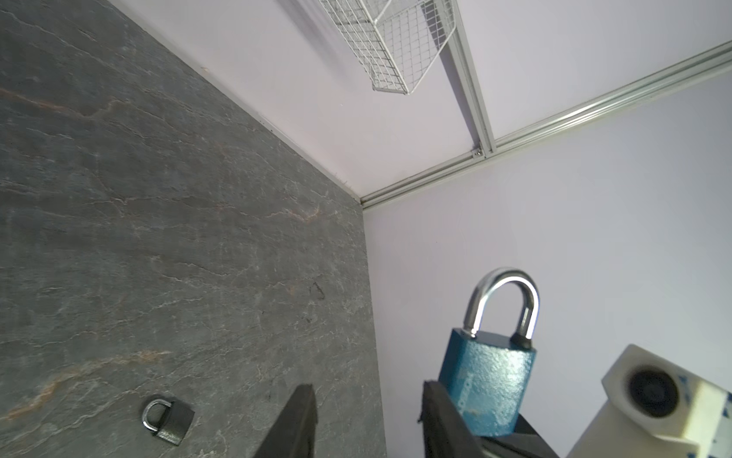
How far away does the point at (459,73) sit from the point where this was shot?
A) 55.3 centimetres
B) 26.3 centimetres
A)
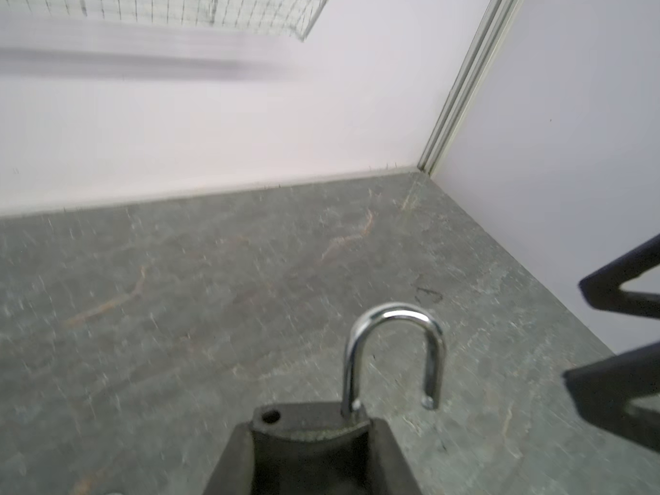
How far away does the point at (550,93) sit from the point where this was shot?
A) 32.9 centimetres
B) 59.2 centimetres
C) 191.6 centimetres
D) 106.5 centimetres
B)
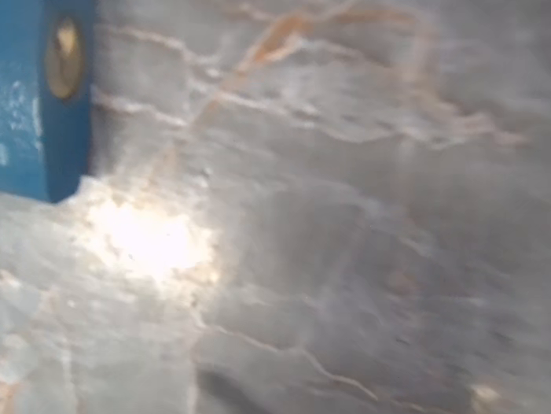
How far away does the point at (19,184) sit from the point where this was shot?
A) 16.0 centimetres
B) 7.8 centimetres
B)
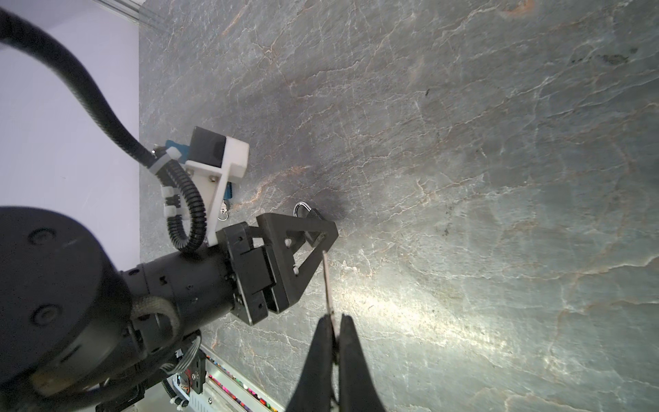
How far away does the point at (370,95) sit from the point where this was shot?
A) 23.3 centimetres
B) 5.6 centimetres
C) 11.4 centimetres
A)
